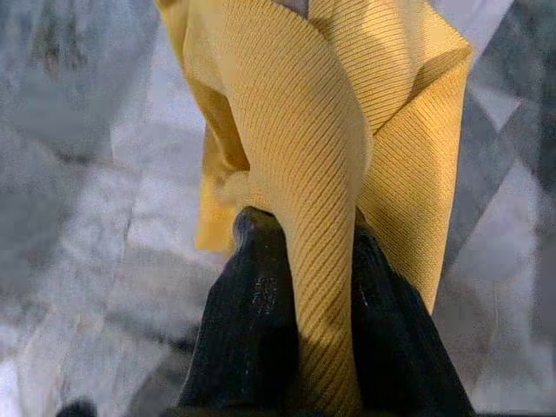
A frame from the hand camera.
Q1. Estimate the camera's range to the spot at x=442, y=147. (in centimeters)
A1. About 10.2 cm.

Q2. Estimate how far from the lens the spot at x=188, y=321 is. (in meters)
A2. About 0.678 m.

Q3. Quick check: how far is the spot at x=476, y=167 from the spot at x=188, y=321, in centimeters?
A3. About 70.5 cm.

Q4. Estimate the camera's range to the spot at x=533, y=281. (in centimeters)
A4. About 71.6 cm.

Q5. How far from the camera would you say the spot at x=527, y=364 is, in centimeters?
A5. About 67.1 cm.

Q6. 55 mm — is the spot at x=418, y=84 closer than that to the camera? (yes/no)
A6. No.

